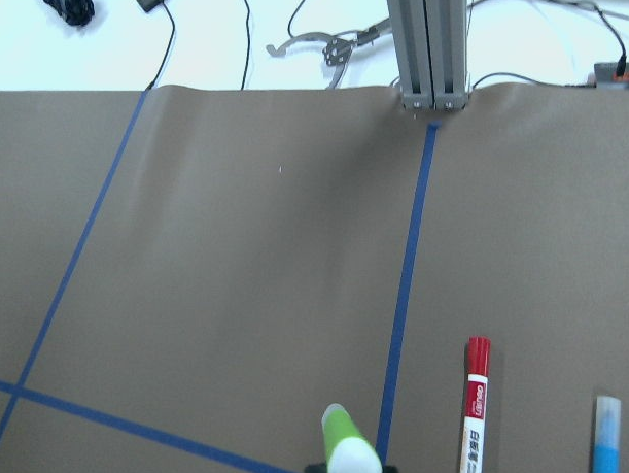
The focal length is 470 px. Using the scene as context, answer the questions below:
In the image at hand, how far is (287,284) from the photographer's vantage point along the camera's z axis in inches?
19.03

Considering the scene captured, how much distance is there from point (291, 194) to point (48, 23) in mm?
781

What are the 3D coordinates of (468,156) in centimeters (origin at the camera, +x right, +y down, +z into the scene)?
(16.1, -8.4, 49.7)

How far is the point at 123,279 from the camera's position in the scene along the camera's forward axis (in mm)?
540

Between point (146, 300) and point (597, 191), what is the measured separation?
46.8cm

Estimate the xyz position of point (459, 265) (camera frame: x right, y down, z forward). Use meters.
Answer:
(0.136, 0.027, 0.447)

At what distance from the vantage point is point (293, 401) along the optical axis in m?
0.425

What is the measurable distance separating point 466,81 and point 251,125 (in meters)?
0.273

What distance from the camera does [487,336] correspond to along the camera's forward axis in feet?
1.346

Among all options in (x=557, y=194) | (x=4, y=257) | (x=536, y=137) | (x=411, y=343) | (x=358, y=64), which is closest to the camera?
(x=411, y=343)

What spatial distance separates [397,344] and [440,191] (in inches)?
6.51

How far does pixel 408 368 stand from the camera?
41.4cm

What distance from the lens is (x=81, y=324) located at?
524mm

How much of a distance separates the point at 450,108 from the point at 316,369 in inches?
12.34

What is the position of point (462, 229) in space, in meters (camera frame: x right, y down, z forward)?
(0.144, -0.007, 0.463)

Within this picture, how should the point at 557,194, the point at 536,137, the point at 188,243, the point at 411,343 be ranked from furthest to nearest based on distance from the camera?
1. the point at 188,243
2. the point at 536,137
3. the point at 557,194
4. the point at 411,343

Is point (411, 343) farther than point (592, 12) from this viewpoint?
No

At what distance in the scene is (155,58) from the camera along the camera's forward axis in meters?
0.853

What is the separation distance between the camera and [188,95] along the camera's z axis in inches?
25.68

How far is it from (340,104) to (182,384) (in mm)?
364

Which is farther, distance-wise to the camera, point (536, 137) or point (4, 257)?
point (4, 257)

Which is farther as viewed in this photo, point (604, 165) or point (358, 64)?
point (358, 64)

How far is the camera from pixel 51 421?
18.73 inches
